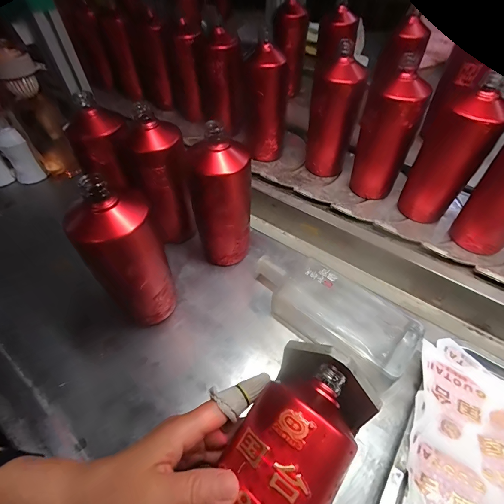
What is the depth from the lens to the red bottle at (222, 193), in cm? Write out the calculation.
Edge pixels: (218, 123), (218, 266)
Physical span parallel to the image plane ≈ 20.5 cm
Span in pixels = 266 − 123 = 143 px
Focal length ≈ 300 px
Distance from the camera = focal length × physical span ÷ span in pixels = 300 × 20.5 ÷ 143 = 43.0 cm
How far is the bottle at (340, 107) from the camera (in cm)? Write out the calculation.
Edge pixels: (351, 40), (311, 174)
Physical span parallel to the image plane ≈ 24.7 cm
Span in pixels = √((351 − 311)² + (174 − 40)²) = 140 px
Distance from the camera = focal length × physical span ÷ span in pixels = 300 × 24.7 ÷ 140 = 52.9 cm
